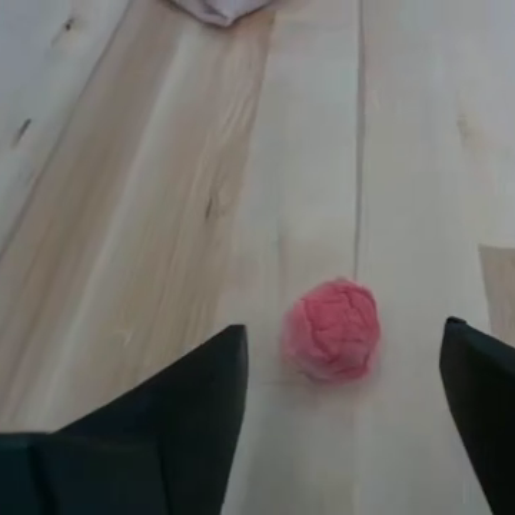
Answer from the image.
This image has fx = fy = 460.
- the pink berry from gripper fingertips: 2cm
